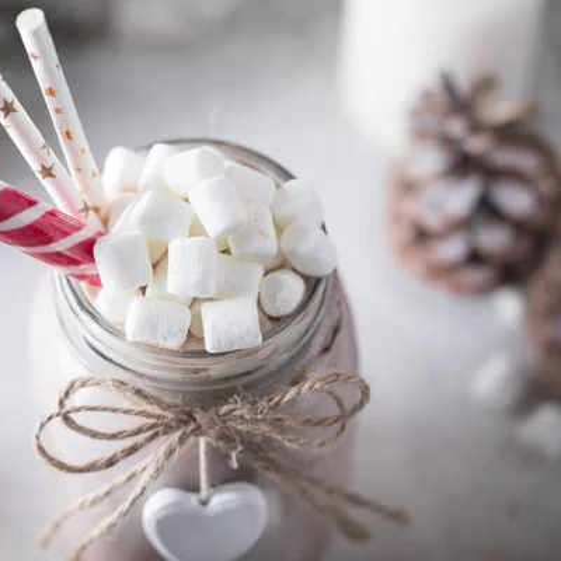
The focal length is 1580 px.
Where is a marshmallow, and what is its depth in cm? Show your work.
Position in the image: (157, 323)
Edge pixels: (126, 317), (187, 328)
Span in the image = √((187 - 126)² + (328 - 317)²) = 62 px
True span ≈ 1.4 cm
Distance = focal length · true span / span in the image = 1580 · 1.4 / 62 = 35.7 cm
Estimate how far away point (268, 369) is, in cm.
37.6
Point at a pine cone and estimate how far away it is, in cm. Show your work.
Position in the image: (473, 191)
Edge pixels: (470, 292), (476, 82)
Span in the image = √((476 - 470)² + (292 - 82)²) = 210 px
True span ≈ 6.7 cm
Distance = focal length · true span / span in the image = 1580 · 6.7 / 210 = 50.4 cm
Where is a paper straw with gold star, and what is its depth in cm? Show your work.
Position in the image: (61, 104)
Edge pixels: (25, 10), (97, 206)
Span in the image = √((97 - 25)² + (206 - 10)²) = 209 px
True span ≈ 4.7 cm
Distance = focal length · true span / span in the image = 1580 · 4.7 / 209 = 35.5 cm
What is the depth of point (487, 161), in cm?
49.7
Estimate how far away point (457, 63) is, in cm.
51.8
